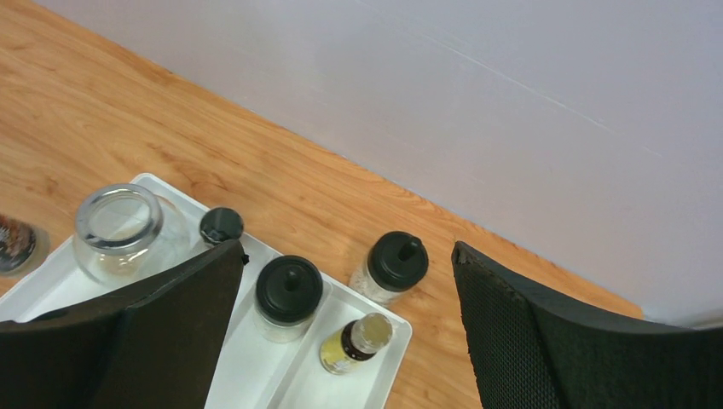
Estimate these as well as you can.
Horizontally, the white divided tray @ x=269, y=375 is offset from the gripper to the left.
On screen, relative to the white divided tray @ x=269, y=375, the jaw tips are higher.
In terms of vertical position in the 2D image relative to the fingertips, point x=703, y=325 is further down.
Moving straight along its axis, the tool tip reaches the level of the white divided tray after 0.03 metres.
